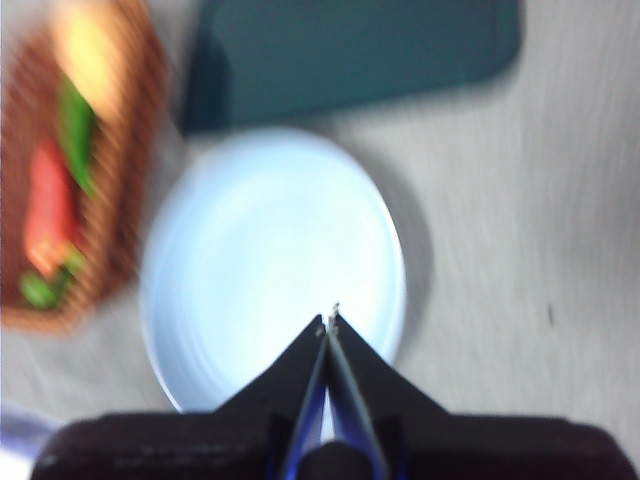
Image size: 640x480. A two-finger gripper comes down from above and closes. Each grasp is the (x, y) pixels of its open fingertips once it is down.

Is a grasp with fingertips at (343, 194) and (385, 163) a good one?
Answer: Yes

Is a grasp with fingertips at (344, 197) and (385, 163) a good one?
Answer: Yes

